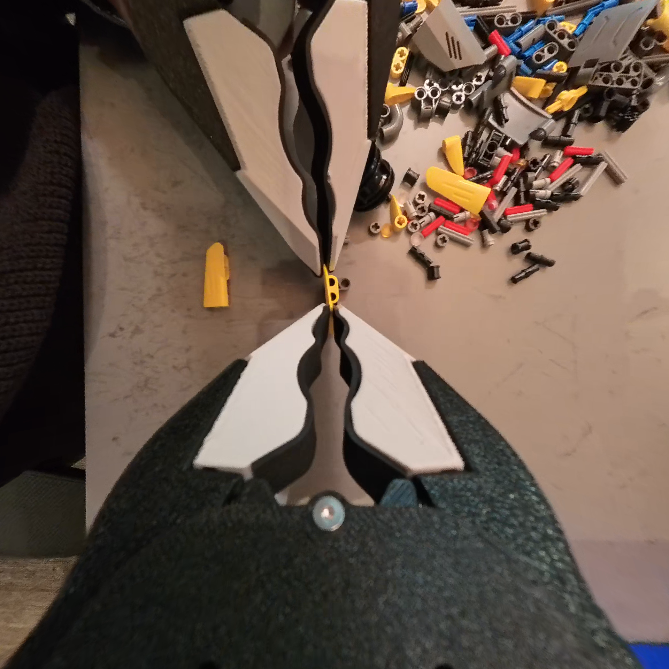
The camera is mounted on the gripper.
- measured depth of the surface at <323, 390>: 7.1 in
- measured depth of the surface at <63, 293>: 7.0 in
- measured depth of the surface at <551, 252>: 6.9 in
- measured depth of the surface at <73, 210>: 7.2 in
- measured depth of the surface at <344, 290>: 6.9 in
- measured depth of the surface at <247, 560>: 1.8 in
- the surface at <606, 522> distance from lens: 7.1 in
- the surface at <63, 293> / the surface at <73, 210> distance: 2.2 in
